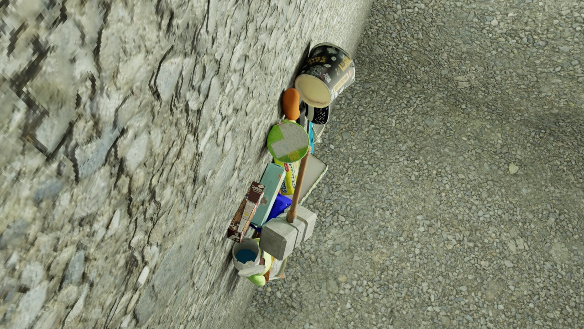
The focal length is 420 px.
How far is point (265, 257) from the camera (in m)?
1.331
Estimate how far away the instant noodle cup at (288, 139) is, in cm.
101.6
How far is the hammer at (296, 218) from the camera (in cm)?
111.0
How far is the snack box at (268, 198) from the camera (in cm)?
115.6
